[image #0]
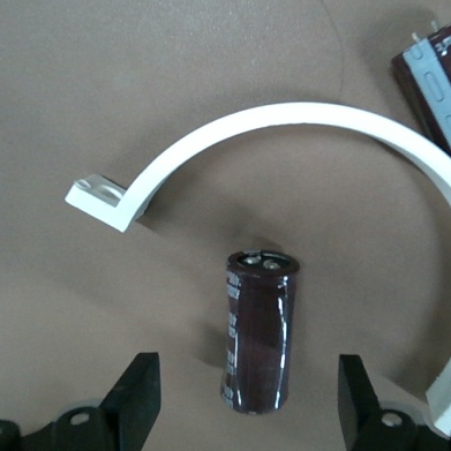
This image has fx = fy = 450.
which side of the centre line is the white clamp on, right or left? right
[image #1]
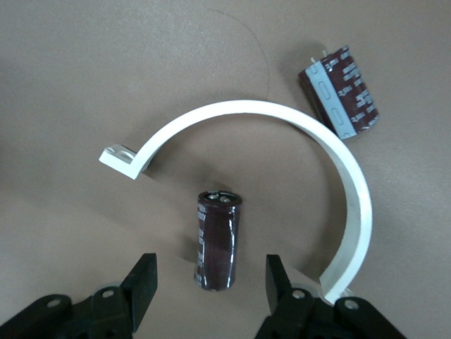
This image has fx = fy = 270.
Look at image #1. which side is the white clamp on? right
